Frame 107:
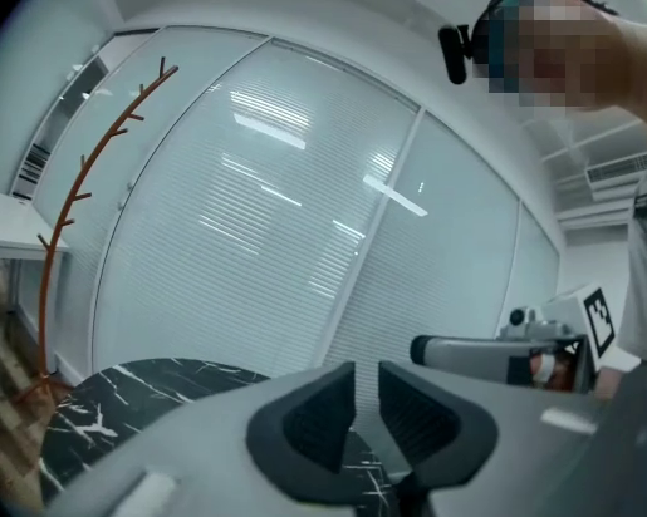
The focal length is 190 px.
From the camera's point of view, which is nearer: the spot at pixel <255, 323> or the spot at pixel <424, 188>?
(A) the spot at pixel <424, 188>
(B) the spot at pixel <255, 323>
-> B
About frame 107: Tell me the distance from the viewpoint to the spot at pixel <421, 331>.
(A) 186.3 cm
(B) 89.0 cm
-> B
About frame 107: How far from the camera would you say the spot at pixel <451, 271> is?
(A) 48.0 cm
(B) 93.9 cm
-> B
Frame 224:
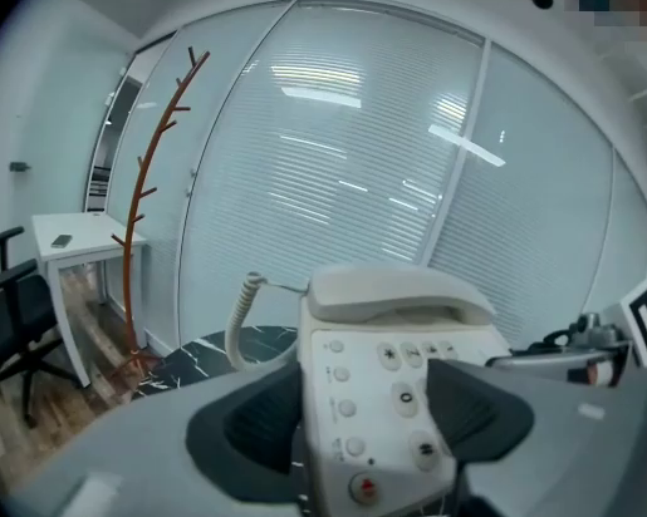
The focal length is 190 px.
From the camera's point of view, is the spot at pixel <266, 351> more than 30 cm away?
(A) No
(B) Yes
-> B
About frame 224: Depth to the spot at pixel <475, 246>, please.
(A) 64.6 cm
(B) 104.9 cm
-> A
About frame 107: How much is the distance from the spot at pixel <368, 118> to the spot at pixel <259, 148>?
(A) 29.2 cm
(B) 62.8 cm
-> B
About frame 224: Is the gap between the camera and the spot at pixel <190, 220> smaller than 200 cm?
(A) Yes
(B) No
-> A
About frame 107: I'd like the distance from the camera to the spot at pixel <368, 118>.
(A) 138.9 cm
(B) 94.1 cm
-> B
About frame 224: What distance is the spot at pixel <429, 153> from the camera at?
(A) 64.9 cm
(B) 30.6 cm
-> A
